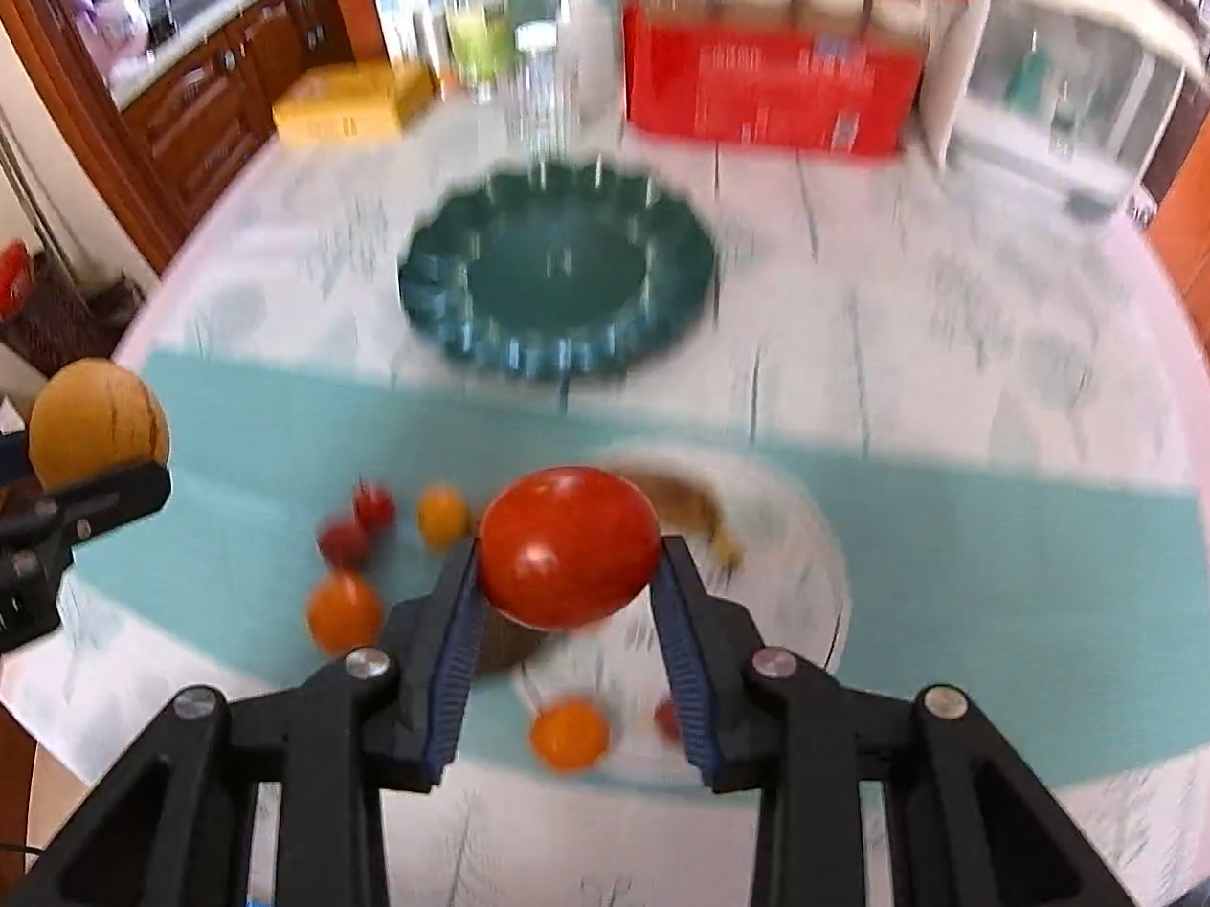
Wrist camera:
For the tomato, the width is 3.4 cm.
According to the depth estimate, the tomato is 10.3 cm from the camera.
